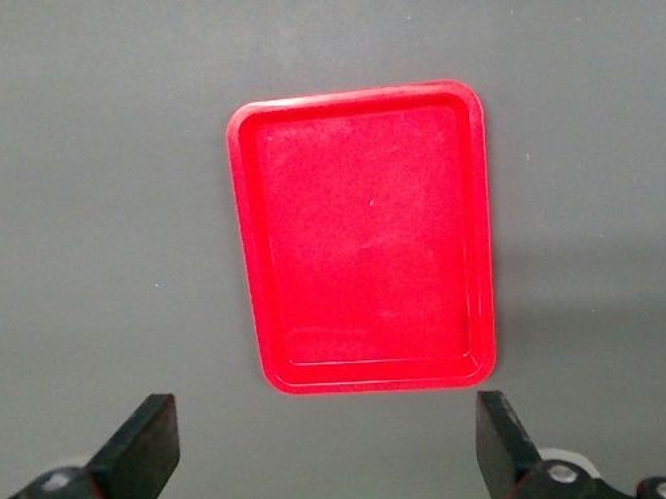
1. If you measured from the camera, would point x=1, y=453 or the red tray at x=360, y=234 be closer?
When point x=1, y=453 and the red tray at x=360, y=234 are compared by distance to the camera, the closer is the red tray at x=360, y=234.
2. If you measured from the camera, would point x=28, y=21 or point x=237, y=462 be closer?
When point x=28, y=21 and point x=237, y=462 are compared by distance to the camera, the closer is point x=28, y=21.
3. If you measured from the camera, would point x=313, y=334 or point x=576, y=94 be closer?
When point x=313, y=334 and point x=576, y=94 are compared by distance to the camera, the closer is point x=576, y=94.
